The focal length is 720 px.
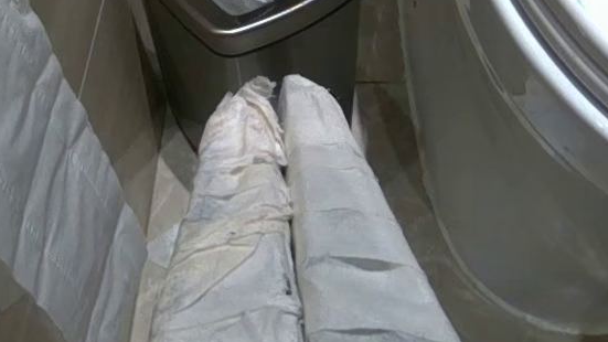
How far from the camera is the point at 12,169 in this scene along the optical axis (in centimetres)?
27.5

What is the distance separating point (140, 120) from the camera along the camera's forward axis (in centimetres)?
84.4

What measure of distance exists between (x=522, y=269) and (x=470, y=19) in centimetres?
29.6

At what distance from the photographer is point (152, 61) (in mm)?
902

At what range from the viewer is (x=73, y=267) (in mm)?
354

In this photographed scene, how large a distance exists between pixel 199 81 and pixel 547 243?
36.9 centimetres

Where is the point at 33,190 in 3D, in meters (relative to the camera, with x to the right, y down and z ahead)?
(-0.118, 0.009, 0.298)

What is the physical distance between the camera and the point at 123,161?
0.760 m

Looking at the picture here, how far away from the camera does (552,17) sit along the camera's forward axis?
0.439m

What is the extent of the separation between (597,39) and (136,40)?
1.804 ft

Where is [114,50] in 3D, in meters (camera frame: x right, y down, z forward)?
(-0.204, -0.129, 0.742)

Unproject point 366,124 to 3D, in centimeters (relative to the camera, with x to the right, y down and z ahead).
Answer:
(7.9, -6.1, 95.5)

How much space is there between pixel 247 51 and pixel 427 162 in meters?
0.299

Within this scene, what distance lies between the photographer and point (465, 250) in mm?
814

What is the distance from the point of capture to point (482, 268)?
0.795 metres

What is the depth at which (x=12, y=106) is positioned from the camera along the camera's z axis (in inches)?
10.59
